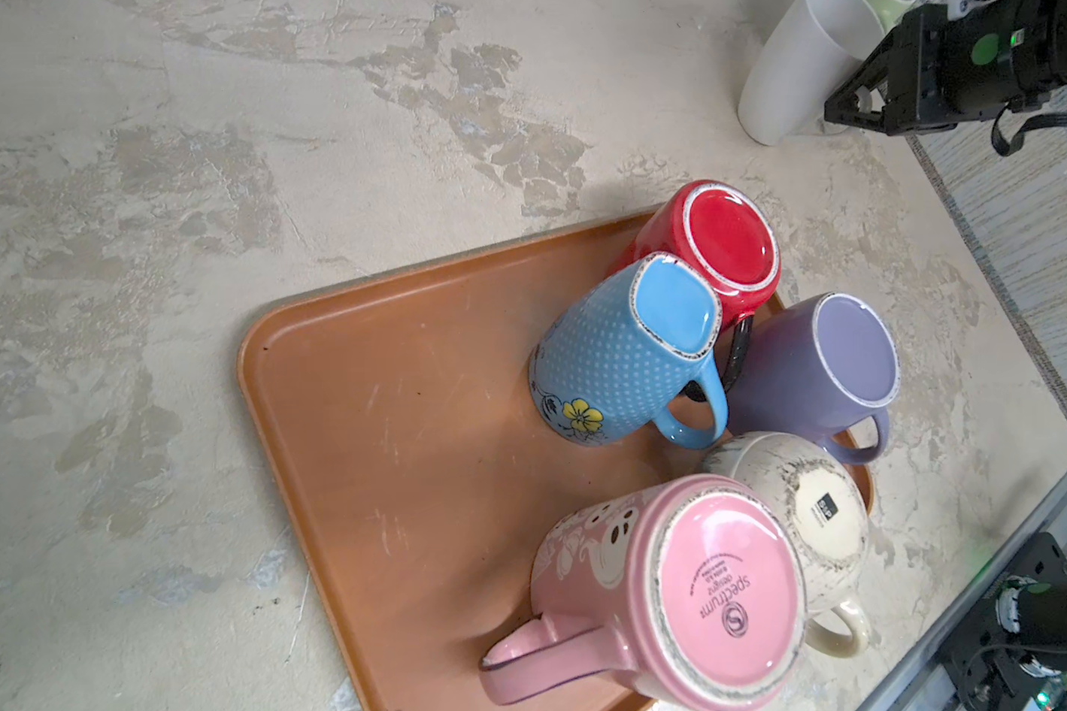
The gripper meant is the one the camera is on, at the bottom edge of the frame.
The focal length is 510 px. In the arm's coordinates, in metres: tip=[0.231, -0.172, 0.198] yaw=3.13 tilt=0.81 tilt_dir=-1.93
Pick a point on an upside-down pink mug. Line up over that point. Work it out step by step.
Upside-down pink mug: pixel (686, 597)
Where the gripper would land: (430, 615)
Offset right in the picture ≈ 0.081 m
Offset up in the picture ≈ 0.011 m
Picture right, in the arm's axes = (cos(yaw), sin(yaw)) = (cos(3.13), sin(3.13)) = (-1.000, 0.012)
Picture up, in the arm's axes = (-sin(yaw), cos(yaw)) = (-0.012, -1.000)
Move = offset right × picture right + offset up × picture up = 0.081 × (-1.000, 0.012) + 0.011 × (-0.012, -1.000) = (-0.081, -0.010) m
Target = tip + move = (0.231, -0.172) + (-0.081, -0.010) = (0.150, -0.182) m
Length of the move = √((-0.081)² + (-0.010)²) = 0.082 m
Lined up already (within 0.02 m)? 0.082 ≥ 0.02, so no
